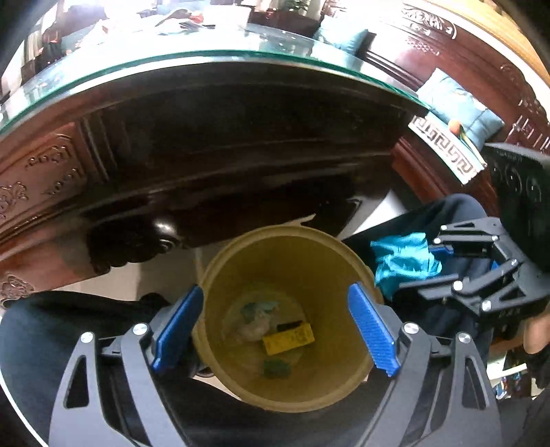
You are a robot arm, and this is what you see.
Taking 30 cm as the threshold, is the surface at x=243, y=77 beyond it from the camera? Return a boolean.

False

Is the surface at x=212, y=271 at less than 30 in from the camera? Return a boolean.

True

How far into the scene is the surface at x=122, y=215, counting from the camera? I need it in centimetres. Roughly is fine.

Around 20 cm.

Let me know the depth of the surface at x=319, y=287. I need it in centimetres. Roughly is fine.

Around 43 cm.

